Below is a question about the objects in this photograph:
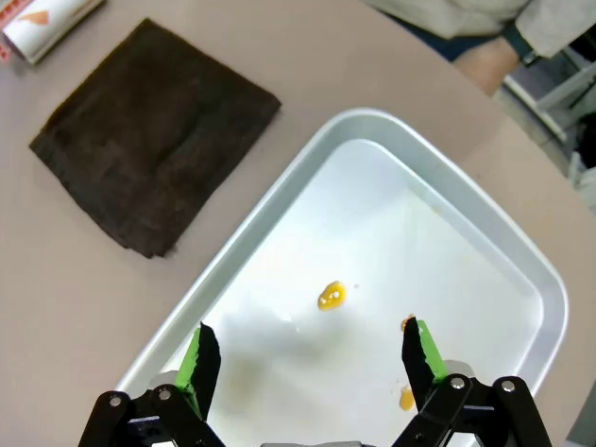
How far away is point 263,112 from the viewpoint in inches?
10.30

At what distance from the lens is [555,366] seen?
10.59 inches

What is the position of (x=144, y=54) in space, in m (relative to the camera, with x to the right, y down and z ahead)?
(-0.136, -0.151, 0.260)

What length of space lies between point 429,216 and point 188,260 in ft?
0.64

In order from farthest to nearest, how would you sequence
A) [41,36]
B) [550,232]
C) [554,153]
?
1. [554,153]
2. [550,232]
3. [41,36]

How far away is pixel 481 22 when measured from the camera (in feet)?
1.05

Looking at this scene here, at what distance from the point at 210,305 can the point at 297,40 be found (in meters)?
0.24

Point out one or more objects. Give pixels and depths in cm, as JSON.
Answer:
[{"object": "tray", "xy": [524, 269], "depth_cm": 27.7}]

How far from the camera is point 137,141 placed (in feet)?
0.79

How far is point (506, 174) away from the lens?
11.81 inches

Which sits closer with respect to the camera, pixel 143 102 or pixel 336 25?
pixel 143 102

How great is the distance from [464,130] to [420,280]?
6.06 inches

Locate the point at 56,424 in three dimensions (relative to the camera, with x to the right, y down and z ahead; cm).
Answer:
(-20.2, 16.7, 20.0)

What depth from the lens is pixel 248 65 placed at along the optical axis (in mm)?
280

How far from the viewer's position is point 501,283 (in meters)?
0.27

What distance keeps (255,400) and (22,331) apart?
8.01 inches

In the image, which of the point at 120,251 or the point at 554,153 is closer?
the point at 120,251

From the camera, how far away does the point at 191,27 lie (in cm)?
28.1
